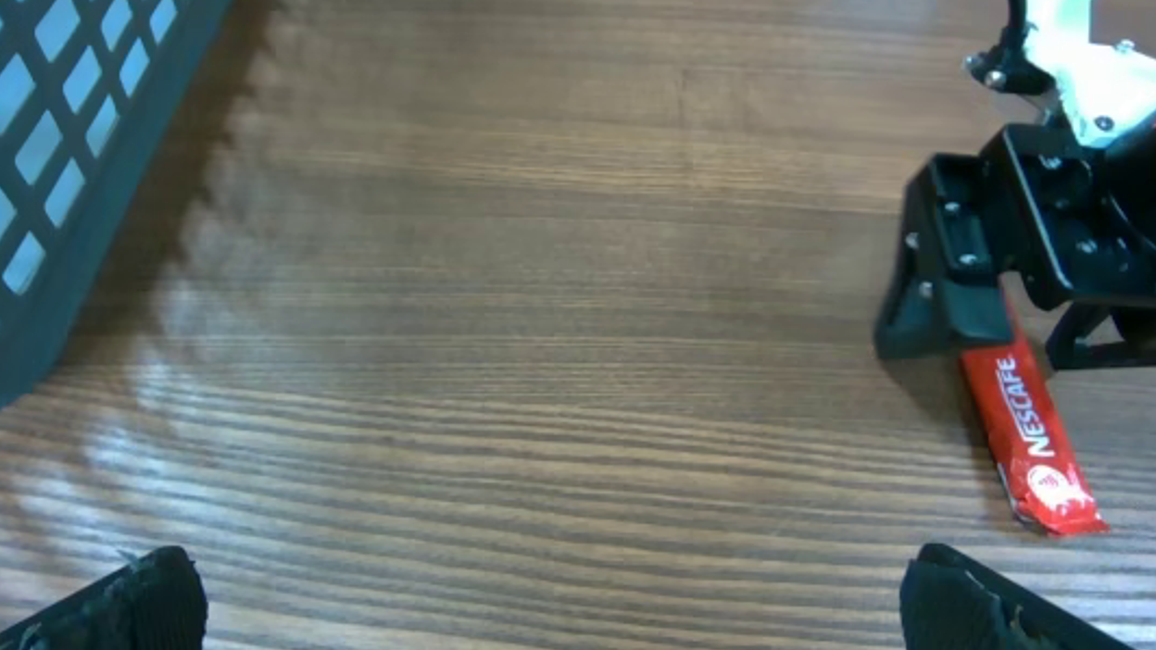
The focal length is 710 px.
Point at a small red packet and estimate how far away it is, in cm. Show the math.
Pixel: (1028, 444)
Edge pixels: (994, 454), (1062, 425)
Span in pixels = √((1062 − 994)² + (454 − 425)²) = 74 px
True span ≈ 2.8 cm
Distance from the camera = focal length × true span / span in pixels = 710 × 2.8 / 74 = 26.9 cm
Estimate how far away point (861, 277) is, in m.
0.330
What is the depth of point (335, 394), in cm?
28.0
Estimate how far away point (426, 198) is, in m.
0.337
